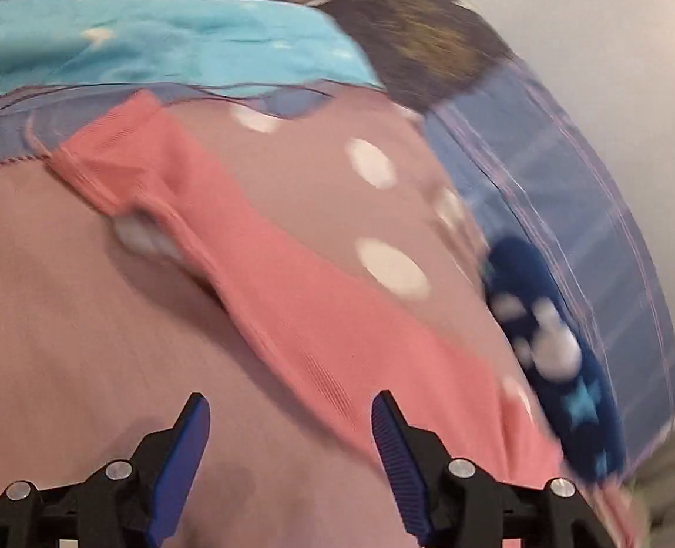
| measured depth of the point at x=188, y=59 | 24.4 centimeters |
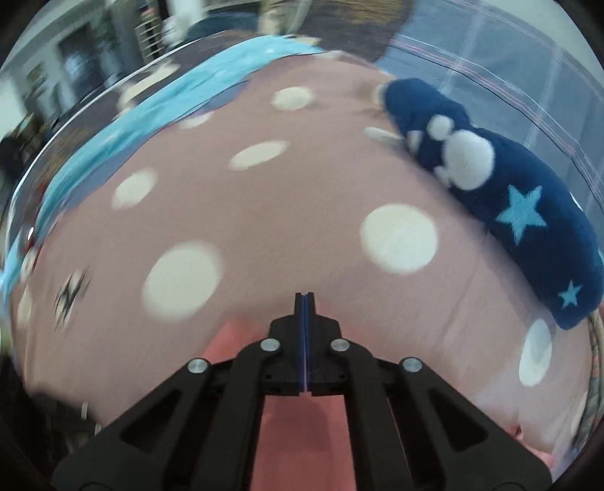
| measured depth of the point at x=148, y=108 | 33.5 centimeters |
